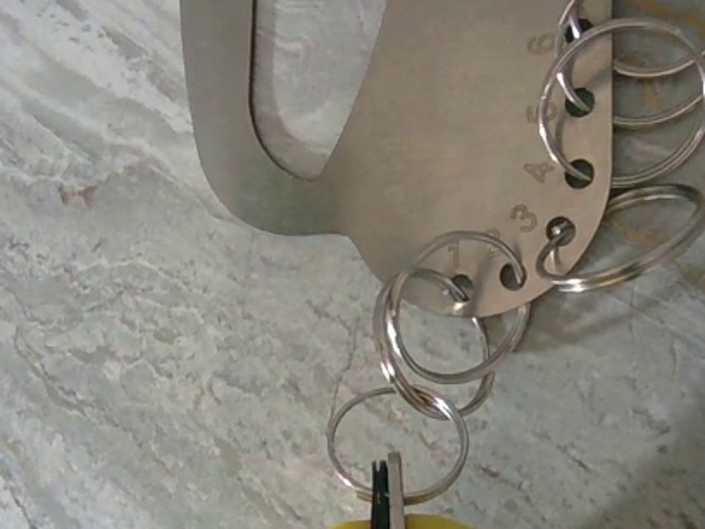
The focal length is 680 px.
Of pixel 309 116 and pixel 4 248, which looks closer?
pixel 309 116

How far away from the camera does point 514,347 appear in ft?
0.336

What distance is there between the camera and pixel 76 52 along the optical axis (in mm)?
153

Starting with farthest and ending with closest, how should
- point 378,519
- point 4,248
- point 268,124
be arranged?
point 4,248 > point 268,124 > point 378,519

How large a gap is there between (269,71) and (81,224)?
0.182ft

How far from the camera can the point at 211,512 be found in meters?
0.128

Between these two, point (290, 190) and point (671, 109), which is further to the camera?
point (290, 190)

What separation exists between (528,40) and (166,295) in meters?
0.083

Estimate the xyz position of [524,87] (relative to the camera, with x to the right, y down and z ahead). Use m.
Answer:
(0.027, -0.027, 0.104)

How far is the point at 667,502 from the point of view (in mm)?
90

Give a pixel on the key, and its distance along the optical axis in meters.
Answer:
(386, 498), 0.084 meters

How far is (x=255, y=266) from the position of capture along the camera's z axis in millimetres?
126

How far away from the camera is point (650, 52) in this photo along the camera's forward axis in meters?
0.096

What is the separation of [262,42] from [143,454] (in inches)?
3.33

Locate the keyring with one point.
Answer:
(433, 95)

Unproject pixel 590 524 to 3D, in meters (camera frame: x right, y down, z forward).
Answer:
(0.035, 0.038, 0.095)

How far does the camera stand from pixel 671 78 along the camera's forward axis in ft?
0.310

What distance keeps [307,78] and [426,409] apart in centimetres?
6.2

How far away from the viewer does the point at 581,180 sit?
99mm
